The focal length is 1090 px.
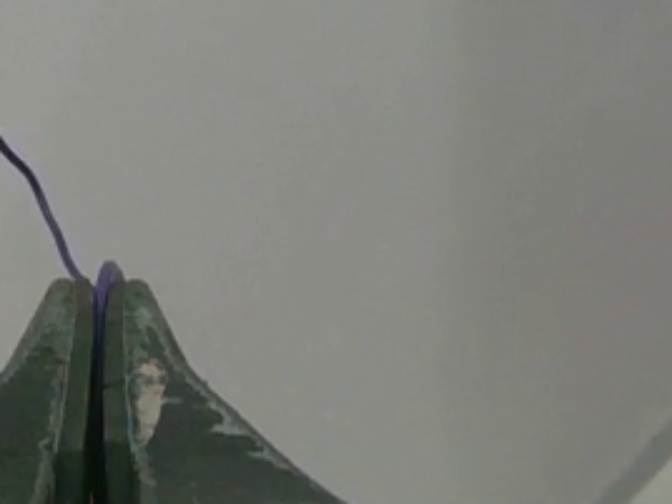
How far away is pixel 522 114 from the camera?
2.351 feet

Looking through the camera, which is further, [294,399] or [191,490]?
[294,399]

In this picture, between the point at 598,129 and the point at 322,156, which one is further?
the point at 598,129

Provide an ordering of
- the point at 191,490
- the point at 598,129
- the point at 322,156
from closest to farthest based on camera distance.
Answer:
the point at 191,490, the point at 322,156, the point at 598,129

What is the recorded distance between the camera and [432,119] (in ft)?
2.228

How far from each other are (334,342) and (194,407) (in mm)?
573

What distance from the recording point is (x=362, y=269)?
0.671m

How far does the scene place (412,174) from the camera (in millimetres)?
678

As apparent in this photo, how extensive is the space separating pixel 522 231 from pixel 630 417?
0.578ft

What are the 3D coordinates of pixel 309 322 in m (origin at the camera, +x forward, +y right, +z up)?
(0.658, -0.019, -0.041)

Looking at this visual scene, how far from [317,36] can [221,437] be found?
0.548m

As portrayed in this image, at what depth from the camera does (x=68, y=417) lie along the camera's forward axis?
95mm

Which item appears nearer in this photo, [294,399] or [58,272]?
[58,272]

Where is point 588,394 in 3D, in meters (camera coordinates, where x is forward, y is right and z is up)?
(0.796, 0.165, -0.095)

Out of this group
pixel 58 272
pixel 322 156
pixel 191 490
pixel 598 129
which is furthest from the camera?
pixel 598 129

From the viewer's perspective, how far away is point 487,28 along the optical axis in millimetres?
688

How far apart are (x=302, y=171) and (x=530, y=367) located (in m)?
0.227

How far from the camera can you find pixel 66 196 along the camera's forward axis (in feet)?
1.827

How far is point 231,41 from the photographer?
593 mm

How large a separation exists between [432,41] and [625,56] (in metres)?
0.156

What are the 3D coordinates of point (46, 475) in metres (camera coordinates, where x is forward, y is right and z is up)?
(0.081, -0.022, -0.017)

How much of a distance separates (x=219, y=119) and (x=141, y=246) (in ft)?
0.273

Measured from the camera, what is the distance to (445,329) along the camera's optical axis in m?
0.716
